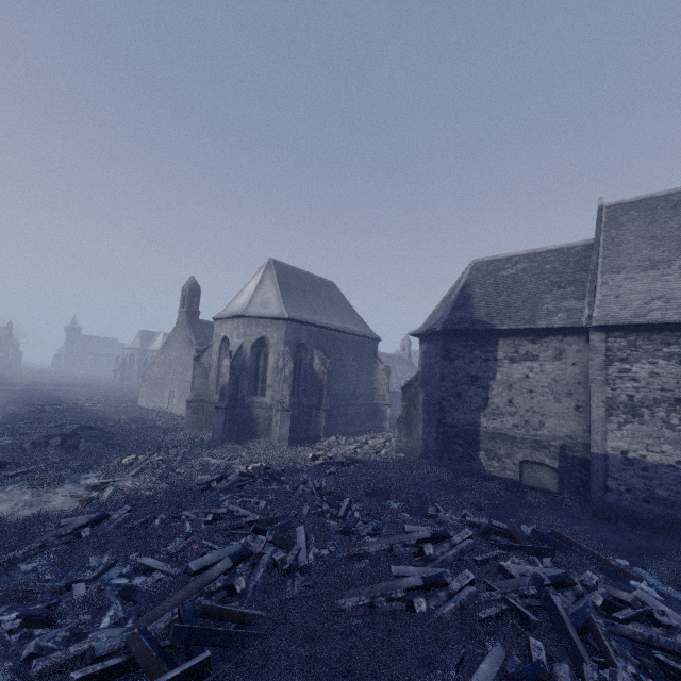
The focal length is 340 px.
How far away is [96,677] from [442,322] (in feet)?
52.8

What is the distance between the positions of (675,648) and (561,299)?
479 inches

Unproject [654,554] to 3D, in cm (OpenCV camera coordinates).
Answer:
(890, 607, 963)

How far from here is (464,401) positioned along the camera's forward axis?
1619cm

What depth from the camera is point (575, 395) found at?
44.3 ft

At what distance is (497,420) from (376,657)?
39.5 ft

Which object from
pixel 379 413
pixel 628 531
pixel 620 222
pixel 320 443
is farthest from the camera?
pixel 379 413

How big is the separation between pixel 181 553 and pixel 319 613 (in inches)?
154

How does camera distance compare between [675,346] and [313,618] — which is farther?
[675,346]

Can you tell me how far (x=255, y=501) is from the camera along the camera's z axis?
10.6 meters

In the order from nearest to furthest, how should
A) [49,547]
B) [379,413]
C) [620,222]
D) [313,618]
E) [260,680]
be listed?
[260,680] < [313,618] < [49,547] < [620,222] < [379,413]

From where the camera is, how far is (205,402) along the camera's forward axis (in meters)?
21.0

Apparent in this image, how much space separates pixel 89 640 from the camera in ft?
16.0

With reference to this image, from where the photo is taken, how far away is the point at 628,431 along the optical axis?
1181 centimetres

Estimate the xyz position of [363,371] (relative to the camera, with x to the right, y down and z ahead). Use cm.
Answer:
(178, 245, 2656)

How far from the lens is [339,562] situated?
24.8 feet

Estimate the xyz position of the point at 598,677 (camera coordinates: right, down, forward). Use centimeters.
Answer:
(366, 478, 483)

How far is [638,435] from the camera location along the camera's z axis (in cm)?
1162

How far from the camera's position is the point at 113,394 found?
4594 cm

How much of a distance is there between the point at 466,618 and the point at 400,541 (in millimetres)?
2265

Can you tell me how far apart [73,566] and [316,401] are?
15.4 metres

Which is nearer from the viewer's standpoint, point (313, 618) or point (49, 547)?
point (313, 618)

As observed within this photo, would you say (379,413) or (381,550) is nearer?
(381,550)
